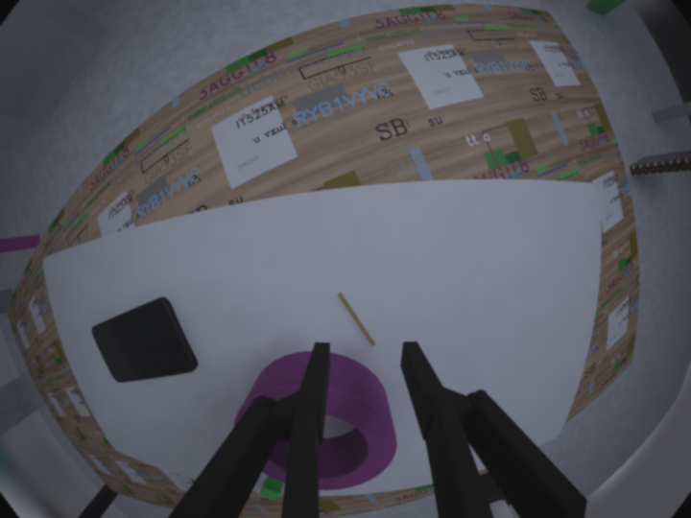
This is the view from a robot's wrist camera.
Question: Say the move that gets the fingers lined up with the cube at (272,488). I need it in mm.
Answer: left 89 mm, down 206 mm

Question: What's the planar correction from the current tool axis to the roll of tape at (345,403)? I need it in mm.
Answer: left 10 mm, down 39 mm

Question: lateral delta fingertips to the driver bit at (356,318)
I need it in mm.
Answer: left 3 mm

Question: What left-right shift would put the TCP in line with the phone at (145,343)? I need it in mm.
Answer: left 192 mm

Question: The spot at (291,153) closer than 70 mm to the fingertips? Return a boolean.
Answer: false

